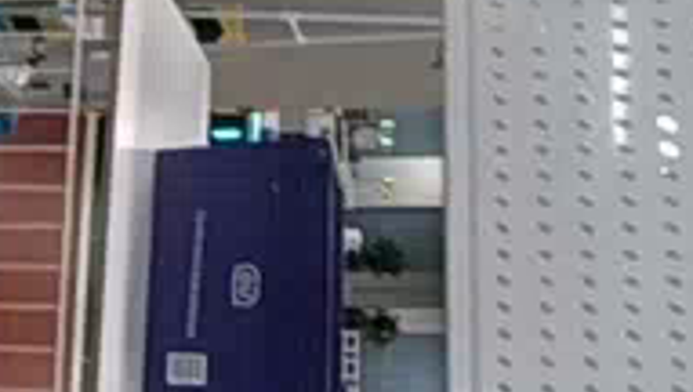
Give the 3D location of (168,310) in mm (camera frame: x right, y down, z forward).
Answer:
(-316, 203, 1365)

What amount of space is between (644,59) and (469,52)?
0.104 metres

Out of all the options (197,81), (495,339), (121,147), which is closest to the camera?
(495,339)

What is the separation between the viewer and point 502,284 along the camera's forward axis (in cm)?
48.2

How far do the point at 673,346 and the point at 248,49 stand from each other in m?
2.061

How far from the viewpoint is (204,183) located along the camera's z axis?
1412 millimetres

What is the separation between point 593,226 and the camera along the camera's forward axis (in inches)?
19.02

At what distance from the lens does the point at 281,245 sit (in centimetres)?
136.5

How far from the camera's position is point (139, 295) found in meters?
1.343

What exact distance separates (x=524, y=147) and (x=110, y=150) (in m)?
0.894

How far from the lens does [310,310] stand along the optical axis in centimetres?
132.9

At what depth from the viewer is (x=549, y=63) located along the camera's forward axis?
0.502 meters

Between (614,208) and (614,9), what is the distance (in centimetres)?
12.5

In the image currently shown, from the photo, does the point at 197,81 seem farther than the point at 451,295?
Yes

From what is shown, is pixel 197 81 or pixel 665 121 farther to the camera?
pixel 197 81

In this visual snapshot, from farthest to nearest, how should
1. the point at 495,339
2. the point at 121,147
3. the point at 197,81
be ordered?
the point at 197,81 → the point at 121,147 → the point at 495,339

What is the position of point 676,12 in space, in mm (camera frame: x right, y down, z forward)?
(200, -112, 506)

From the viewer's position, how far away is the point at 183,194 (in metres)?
1.413

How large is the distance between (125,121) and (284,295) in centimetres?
39.8

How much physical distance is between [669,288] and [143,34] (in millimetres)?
1135

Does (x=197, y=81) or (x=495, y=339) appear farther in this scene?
(x=197, y=81)

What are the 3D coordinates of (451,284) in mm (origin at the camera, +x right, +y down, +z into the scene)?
(62, 54, 479)

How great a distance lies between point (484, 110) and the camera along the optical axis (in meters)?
0.499
